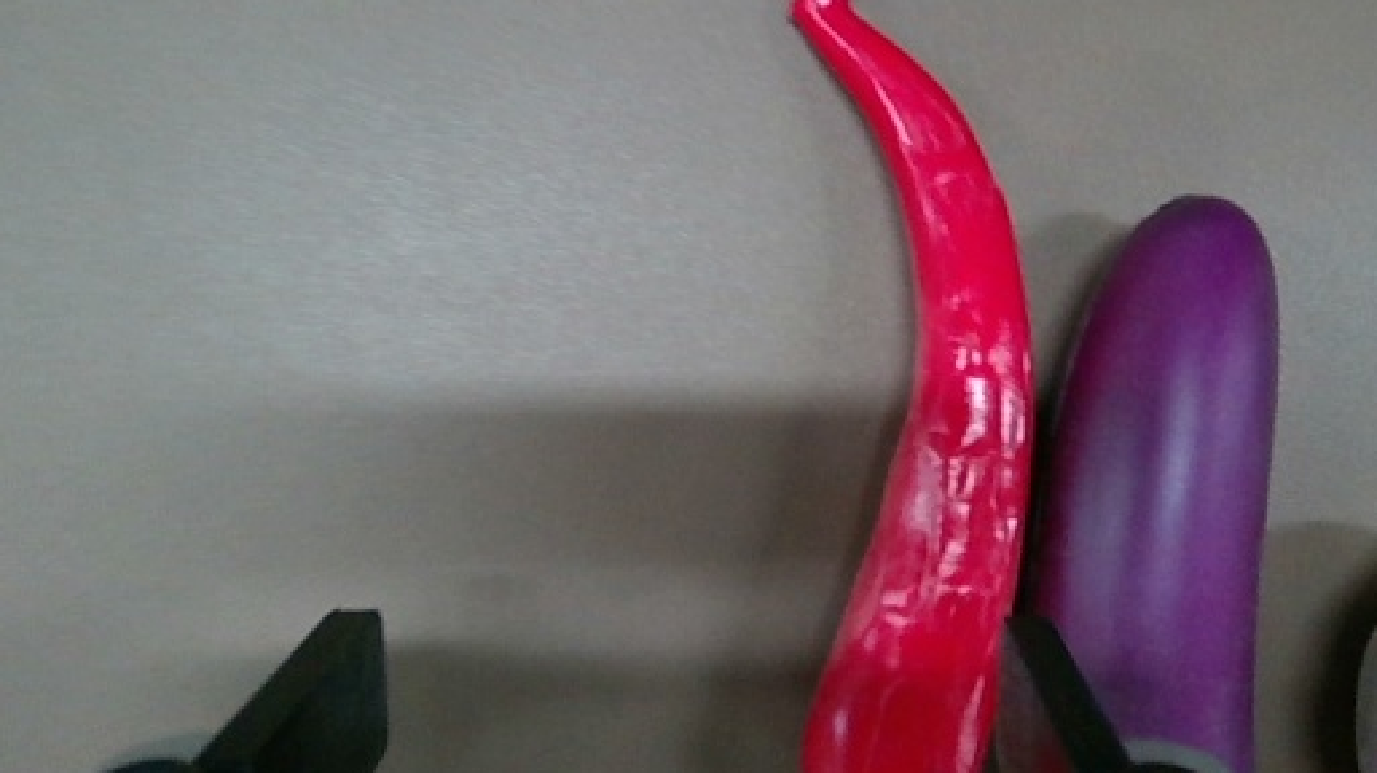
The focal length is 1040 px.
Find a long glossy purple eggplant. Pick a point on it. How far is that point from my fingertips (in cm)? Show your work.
Where the fingertips would meet: at (694, 635), depth ≈ 16.4 cm
Long glossy purple eggplant: at (1147, 524), depth ≈ 18.3 cm
Forward = object depth - fingertip depth = 18.3 - 16.4 = 1.9 cm
Right of the fingertips ≈ 7.9 cm
Down from the fingertips ≈ -1.2 cm
Straight-line distance = sqrt(forward^2 + right^2 + down^2) = sqrt(1.9^2 + 7.9^2 + (-1.2)^2) = 8.2 cm
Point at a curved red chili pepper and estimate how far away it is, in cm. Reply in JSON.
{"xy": [903, 707], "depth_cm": 17.9}
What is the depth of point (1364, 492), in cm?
21.8
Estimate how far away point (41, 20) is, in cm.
19.0
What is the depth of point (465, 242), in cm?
19.7
